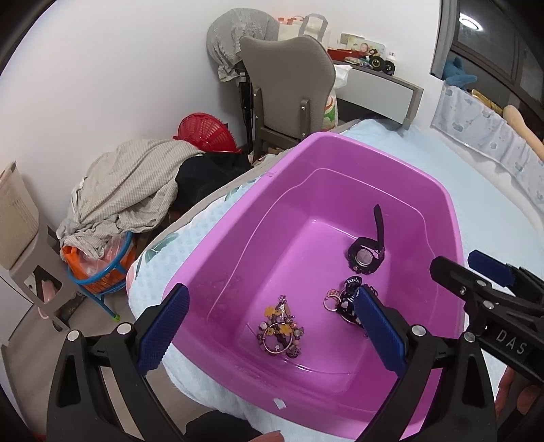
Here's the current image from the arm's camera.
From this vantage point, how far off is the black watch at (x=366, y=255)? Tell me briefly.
The camera is 35.3 centimetres from the black watch at (x=366, y=255).
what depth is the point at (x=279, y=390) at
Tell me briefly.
Maybe 10.5 centimetres.
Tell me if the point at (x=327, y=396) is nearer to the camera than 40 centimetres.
Yes.
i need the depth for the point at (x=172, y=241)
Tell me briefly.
The depth is 36.9 centimetres.
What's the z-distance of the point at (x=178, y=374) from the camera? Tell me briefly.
I'd say 23.4 centimetres.
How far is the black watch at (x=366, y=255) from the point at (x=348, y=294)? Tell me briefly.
9.4 centimetres
